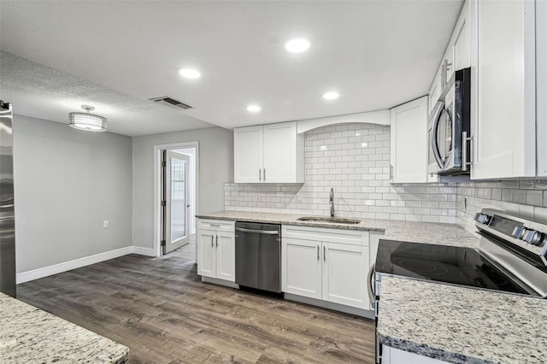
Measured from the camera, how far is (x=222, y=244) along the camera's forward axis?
339cm

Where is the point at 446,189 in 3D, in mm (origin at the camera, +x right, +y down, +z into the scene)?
(1826, 77, 2729)

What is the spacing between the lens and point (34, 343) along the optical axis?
0.65 m

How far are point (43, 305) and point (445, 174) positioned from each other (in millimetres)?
4186

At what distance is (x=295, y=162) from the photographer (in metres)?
3.35

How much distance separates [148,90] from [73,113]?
148 centimetres

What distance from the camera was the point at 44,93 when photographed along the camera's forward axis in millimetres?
2797

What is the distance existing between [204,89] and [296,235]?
180 cm

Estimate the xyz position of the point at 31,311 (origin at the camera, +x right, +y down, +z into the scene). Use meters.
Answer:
(-0.76, 0.41, 0.81)

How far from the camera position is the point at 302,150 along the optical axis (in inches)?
139

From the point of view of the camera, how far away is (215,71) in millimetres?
1987

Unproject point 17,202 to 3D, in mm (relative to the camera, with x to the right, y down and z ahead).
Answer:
(-3512, 287, 3547)

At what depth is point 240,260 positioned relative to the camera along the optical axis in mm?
3236

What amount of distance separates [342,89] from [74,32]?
1.95 m

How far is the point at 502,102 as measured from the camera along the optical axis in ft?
2.65

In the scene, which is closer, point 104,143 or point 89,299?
point 89,299

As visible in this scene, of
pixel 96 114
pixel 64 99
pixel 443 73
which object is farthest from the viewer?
pixel 96 114

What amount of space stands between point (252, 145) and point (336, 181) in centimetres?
126

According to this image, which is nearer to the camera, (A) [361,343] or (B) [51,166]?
(A) [361,343]

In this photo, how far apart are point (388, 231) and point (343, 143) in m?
1.41

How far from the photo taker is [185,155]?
570 centimetres

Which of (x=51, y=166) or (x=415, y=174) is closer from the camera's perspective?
(x=415, y=174)

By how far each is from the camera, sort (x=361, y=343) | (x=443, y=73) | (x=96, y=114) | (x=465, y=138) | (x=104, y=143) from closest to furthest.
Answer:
(x=465, y=138)
(x=443, y=73)
(x=361, y=343)
(x=96, y=114)
(x=104, y=143)
